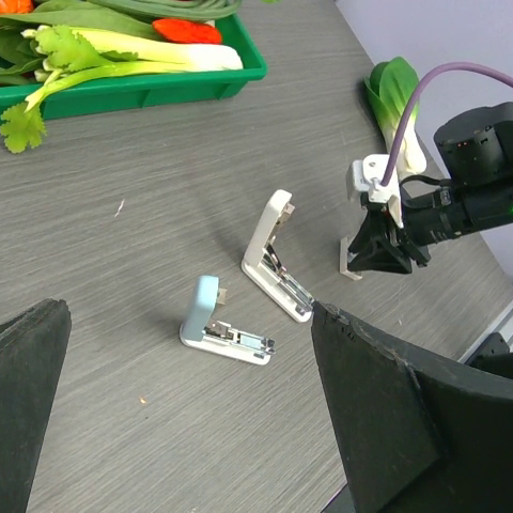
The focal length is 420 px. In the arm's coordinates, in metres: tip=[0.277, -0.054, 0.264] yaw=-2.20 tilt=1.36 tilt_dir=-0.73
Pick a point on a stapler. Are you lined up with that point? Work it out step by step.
Stapler: pixel (203, 333)
Where the gripper would land if lowered vertically: (64, 399)
Offset right in the picture ≈ 0.109 m
Offset up in the picture ≈ 0.057 m
Picture right, in the arm's axes = (cos(yaw), sin(yaw)) = (cos(-2.20), sin(-2.20)) = (-0.589, -0.808)
Picture up, in the arm's axes = (-sin(yaw), cos(yaw)) = (0.808, -0.589)
Move = offset right × picture right + offset up × picture up = 0.109 × (-0.589, -0.808) + 0.057 × (0.808, -0.589) = (-0.018, -0.122) m
New position = tip + move = (0.277, -0.054) + (-0.018, -0.122) = (0.259, -0.176) m
Distance to move = √((-0.018)² + (-0.122)²) = 0.123 m
Lined up (within 0.02 m)? 0.123 ≥ 0.02, so no
